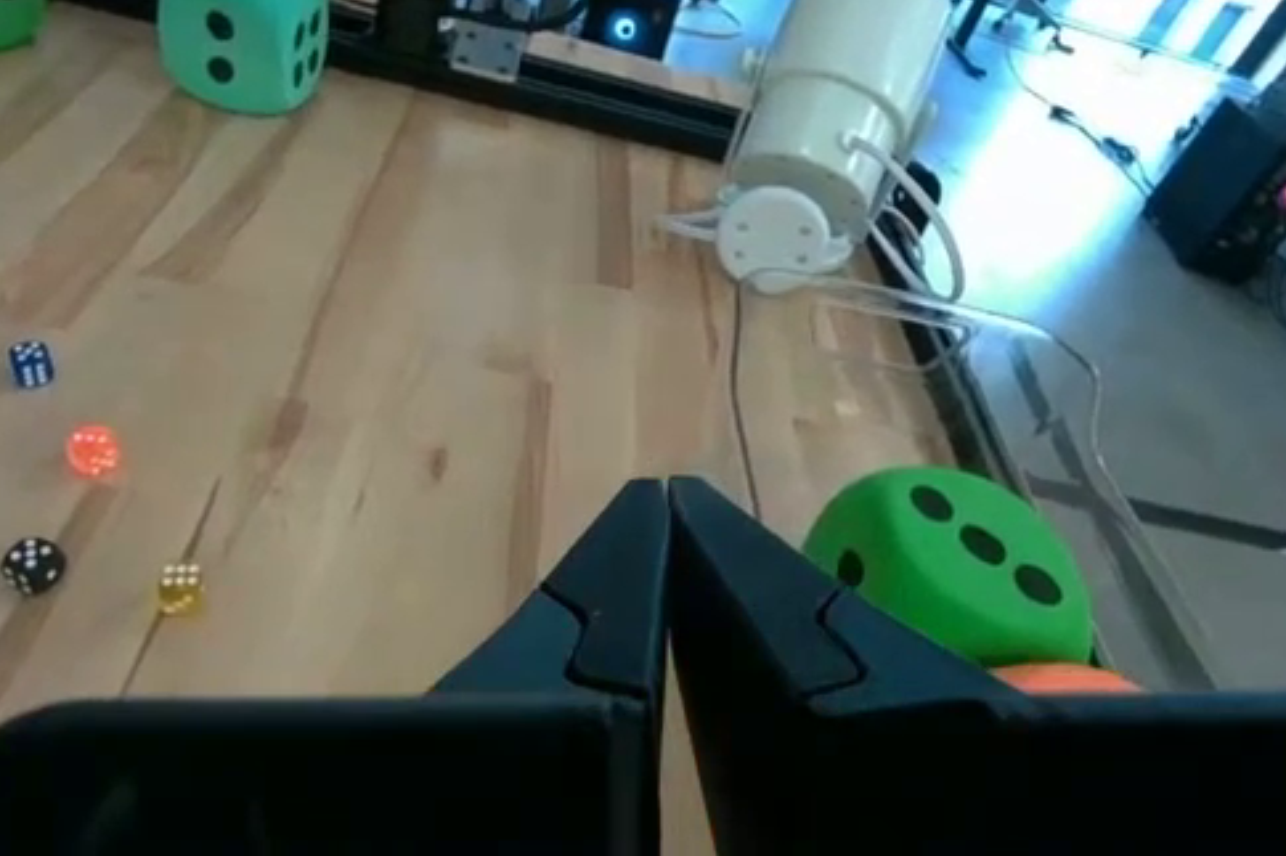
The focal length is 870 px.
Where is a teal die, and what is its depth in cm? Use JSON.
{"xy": [242, 9], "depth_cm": 51.3}
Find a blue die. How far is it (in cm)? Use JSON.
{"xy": [30, 356], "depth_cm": 34.9}
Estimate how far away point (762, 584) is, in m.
0.08
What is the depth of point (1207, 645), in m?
1.64
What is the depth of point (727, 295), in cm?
54.1
